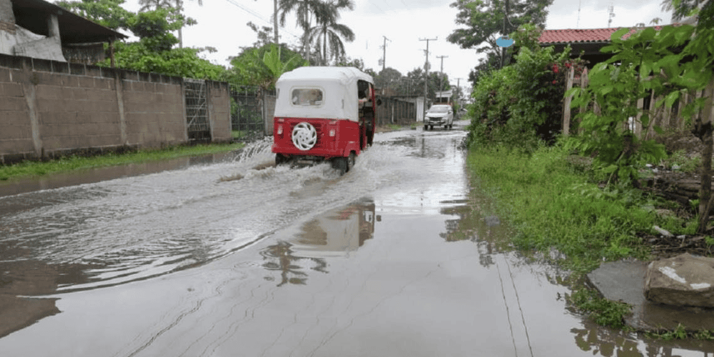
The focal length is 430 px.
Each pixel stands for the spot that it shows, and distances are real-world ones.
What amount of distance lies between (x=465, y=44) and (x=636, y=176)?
38078 millimetres

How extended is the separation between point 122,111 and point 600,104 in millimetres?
12895

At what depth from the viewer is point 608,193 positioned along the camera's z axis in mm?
5379

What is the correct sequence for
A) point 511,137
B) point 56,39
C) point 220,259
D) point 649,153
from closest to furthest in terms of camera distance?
point 220,259, point 649,153, point 511,137, point 56,39

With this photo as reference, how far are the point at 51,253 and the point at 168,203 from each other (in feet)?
7.14

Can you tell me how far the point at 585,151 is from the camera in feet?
20.0

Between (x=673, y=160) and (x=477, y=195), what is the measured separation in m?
3.03

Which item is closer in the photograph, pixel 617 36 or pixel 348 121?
pixel 617 36

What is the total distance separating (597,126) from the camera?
5211 millimetres

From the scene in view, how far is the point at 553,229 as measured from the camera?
15.5ft

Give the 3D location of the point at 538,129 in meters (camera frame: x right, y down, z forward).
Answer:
(4.77, -1.28, 11.27)

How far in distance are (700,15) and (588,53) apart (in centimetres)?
1609

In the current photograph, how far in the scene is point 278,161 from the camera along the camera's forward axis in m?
9.88

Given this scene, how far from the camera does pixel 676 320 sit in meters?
2.91

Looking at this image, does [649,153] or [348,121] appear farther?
[348,121]

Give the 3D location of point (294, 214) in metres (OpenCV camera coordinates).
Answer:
(-0.88, 0.50, 5.97)

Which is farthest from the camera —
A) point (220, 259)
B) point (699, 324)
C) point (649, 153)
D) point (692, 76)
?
point (649, 153)

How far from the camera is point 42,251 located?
4.39m

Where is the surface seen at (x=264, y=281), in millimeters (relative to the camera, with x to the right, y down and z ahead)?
(-788, 879, 3658)

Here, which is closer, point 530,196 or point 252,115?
point 530,196

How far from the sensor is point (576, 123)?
31.8 feet

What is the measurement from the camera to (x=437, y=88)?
77625mm

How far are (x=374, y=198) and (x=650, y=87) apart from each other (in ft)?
13.4
